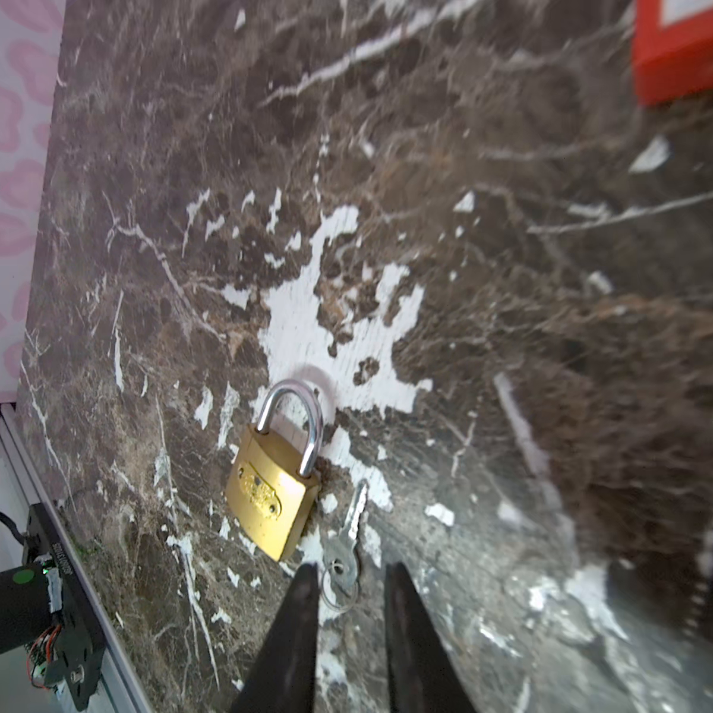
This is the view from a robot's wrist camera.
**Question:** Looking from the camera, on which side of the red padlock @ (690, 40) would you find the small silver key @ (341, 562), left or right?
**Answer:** left

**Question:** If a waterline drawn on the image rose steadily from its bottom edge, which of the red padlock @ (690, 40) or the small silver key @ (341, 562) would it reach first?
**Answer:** the small silver key

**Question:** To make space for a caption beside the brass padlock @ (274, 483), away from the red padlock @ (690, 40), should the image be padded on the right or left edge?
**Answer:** left

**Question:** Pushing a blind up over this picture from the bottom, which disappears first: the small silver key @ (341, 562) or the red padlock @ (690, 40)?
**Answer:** the small silver key

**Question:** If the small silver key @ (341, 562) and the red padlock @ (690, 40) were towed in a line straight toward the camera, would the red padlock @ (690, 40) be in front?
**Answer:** yes

